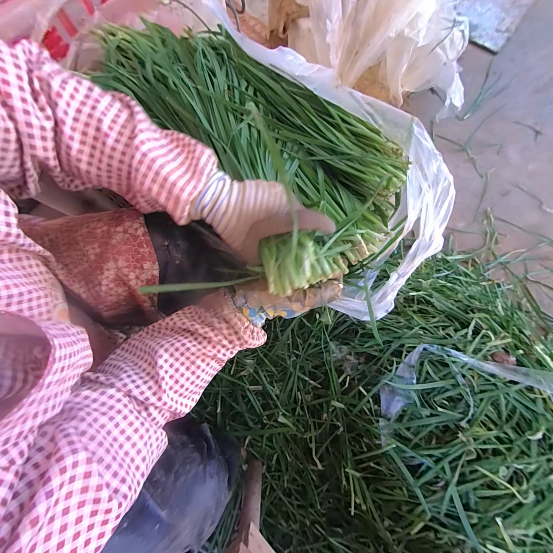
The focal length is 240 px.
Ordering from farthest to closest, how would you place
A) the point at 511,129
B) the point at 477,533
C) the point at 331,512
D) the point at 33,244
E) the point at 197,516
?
the point at 511,129, the point at 331,512, the point at 477,533, the point at 197,516, the point at 33,244

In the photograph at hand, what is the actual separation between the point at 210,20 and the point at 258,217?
51.2 centimetres

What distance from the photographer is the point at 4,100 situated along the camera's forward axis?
7.46 inches

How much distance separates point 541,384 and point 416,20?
3.243 feet

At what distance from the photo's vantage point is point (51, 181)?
1.806 ft

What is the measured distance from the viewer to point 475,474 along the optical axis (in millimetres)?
394

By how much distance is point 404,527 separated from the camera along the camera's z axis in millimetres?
449

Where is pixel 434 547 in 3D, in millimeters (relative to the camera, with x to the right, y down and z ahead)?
(287, 494, 438)

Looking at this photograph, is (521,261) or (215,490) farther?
(521,261)

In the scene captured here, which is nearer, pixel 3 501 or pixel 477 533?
pixel 3 501

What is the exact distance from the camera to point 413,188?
355 mm

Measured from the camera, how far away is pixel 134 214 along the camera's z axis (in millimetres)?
331

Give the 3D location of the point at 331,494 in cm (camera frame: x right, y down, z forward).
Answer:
(12.7, 50.4, 55.6)

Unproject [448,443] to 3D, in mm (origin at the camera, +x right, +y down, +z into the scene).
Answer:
(299, 291, 419)

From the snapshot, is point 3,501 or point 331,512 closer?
point 3,501

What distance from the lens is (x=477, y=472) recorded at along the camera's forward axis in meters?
0.395

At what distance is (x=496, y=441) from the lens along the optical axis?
1.320 ft

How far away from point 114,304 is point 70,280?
0.061m

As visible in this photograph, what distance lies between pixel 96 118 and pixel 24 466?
0.287m

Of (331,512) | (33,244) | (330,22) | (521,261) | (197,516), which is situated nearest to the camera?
(33,244)

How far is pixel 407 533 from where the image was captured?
0.447m

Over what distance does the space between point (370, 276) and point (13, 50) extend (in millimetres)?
461

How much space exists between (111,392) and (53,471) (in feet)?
0.304
